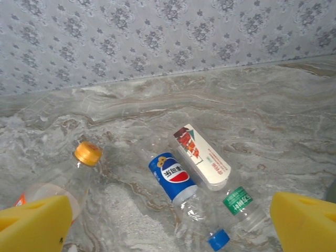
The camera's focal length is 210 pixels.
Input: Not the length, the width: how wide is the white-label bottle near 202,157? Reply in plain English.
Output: The breadth of the white-label bottle near 202,157 is about 0.047m.
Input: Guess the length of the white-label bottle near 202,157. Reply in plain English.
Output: Judging from the image, the white-label bottle near 202,157 is about 0.122m long.
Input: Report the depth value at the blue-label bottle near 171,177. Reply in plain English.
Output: In camera coordinates, the blue-label bottle near 171,177 has a depth of 0.339m.
